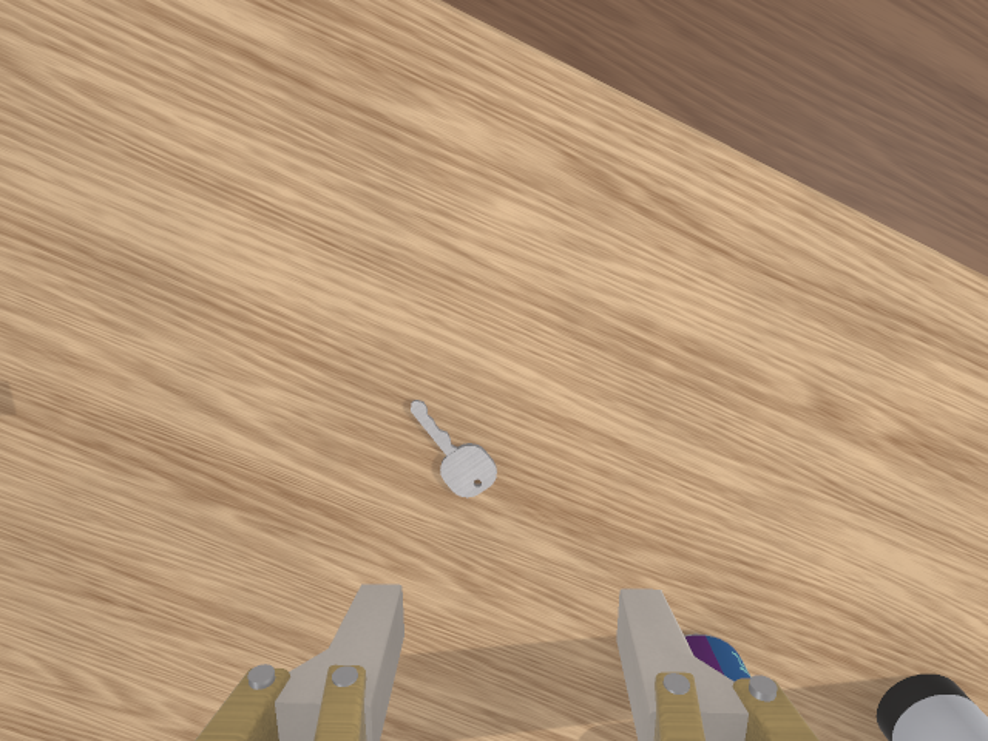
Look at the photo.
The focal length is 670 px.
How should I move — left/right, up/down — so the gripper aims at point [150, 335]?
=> 16.2 cm left; 2.2 cm up
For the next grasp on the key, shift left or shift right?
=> left
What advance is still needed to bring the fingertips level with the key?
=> 15.9 cm
